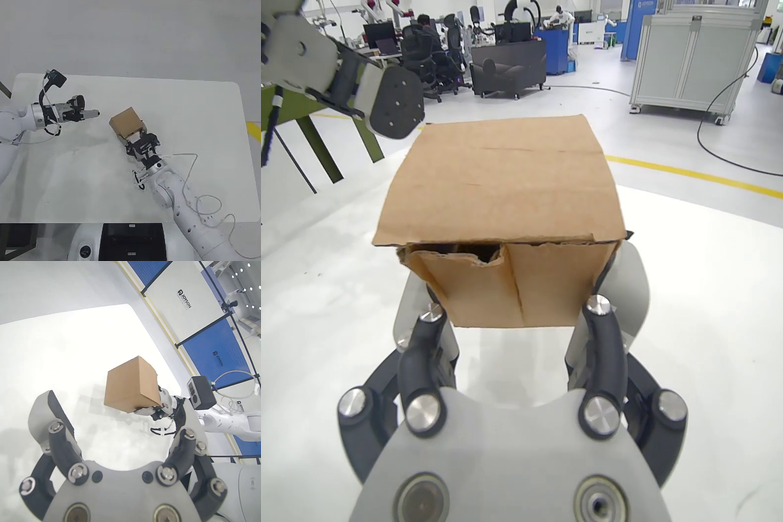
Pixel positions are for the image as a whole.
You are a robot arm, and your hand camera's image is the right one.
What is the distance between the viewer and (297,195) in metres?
1.485

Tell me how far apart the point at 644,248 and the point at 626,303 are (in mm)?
201

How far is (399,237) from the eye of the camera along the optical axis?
0.240 feet

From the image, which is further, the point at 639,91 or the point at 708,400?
the point at 639,91

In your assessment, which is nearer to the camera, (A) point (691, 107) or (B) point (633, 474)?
(B) point (633, 474)

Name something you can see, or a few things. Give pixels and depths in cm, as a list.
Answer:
- carton (504, 198): 7.9 cm

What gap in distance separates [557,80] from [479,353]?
488.8cm

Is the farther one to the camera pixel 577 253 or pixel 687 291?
pixel 687 291

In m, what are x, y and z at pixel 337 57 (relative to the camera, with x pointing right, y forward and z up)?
(-0.140, 0.158, 0.155)

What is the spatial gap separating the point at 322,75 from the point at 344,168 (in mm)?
2558

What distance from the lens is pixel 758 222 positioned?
0.918ft

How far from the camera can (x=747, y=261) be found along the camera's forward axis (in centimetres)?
24.4

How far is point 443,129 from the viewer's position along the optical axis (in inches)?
4.04

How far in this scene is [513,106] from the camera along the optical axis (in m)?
3.050

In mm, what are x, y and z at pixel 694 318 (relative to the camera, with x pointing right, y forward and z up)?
(152, 208, -52)

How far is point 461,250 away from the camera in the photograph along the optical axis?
0.266 ft

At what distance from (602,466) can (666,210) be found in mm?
329

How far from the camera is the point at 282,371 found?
20.1cm
